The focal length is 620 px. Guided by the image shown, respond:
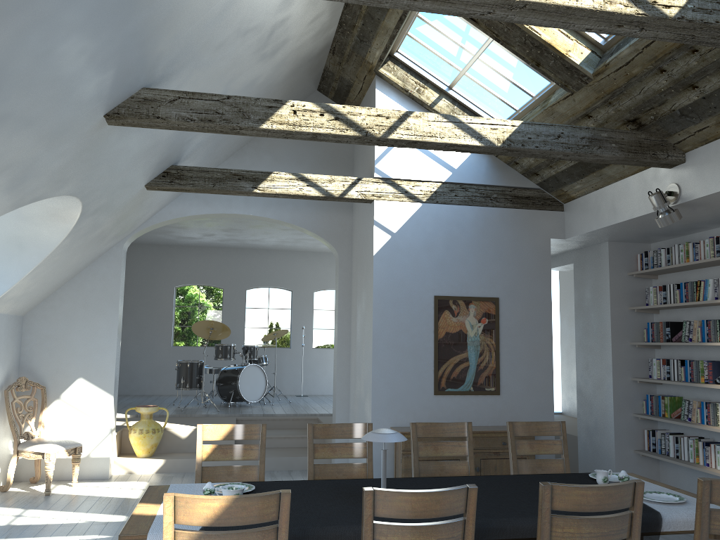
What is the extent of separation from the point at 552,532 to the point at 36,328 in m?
6.34

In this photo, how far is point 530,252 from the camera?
6.95 meters

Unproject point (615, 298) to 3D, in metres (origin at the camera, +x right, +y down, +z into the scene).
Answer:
(2.91, 0.32, 7.09)

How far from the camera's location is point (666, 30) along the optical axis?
9.94 ft

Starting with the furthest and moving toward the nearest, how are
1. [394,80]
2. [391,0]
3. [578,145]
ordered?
[394,80]
[578,145]
[391,0]

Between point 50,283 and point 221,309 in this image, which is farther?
point 221,309

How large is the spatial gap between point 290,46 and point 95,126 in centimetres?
222

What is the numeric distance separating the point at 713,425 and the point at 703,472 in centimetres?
69

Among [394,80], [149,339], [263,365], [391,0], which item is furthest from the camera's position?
[149,339]

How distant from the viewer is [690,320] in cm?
658

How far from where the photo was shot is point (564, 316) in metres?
10.1

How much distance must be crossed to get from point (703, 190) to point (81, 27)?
4571 millimetres

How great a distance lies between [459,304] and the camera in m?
6.72

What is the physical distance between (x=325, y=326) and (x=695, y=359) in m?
7.75

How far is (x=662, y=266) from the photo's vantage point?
6743mm

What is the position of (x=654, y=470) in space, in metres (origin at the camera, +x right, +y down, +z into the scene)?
(3.28, 2.23, 6.94)

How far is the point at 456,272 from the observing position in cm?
676

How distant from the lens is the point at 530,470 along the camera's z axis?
4586mm

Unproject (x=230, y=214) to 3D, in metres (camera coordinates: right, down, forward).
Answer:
(-1.59, -0.69, 7.65)

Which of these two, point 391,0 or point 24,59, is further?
point 24,59

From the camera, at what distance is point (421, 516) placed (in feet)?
7.95

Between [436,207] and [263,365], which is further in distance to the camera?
[263,365]

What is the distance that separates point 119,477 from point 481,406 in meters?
4.18
